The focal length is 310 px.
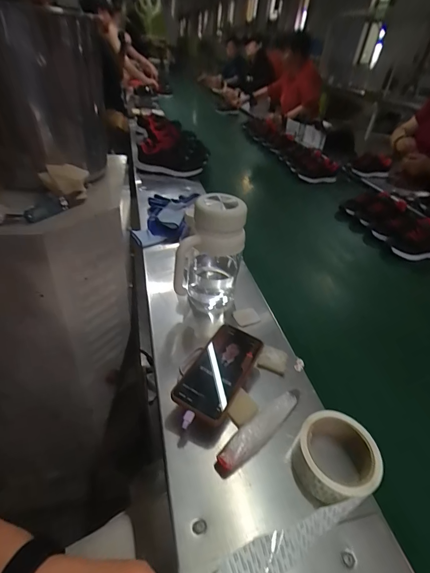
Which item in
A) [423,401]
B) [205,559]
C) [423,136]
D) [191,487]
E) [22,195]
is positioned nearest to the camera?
[205,559]

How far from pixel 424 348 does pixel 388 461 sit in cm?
28.8

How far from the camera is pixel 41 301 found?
20.02 inches

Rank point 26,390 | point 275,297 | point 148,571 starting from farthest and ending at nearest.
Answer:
point 275,297 → point 26,390 → point 148,571

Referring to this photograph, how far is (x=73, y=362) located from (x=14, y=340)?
118 millimetres

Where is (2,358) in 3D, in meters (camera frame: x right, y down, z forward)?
(-0.417, 0.141, 0.600)

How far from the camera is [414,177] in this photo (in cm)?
138.8

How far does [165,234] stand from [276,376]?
1.537 ft

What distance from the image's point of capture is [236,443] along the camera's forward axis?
1.268 feet

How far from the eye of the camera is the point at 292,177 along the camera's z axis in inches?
52.57

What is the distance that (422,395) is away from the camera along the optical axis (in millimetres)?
739

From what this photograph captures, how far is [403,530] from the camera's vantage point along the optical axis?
0.681m

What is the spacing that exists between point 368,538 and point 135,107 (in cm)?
248.0

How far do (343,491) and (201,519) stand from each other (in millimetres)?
160

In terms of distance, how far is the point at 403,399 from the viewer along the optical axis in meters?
0.757

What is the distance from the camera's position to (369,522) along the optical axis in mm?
350

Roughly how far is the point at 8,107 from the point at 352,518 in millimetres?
1012

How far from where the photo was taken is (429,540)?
0.654 metres

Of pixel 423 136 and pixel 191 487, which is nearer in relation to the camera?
pixel 191 487

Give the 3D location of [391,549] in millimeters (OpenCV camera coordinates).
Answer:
(192, 286, 333)

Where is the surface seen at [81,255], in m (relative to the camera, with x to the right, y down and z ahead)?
(-0.218, -0.051, 0.502)

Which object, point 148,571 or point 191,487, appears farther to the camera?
point 191,487
